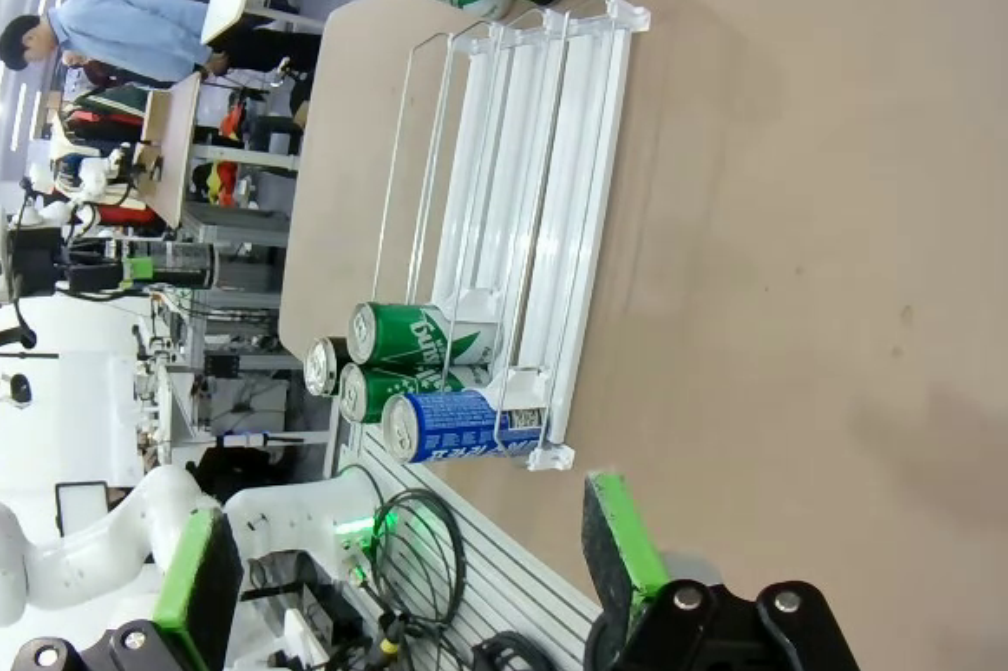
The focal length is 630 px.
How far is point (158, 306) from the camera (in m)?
2.893
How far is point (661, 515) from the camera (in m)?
0.433
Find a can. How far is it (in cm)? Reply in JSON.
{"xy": [427, 427], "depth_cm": 44.9}
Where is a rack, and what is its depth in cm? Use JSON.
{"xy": [512, 172], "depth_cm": 57.3}
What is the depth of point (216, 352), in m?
2.771
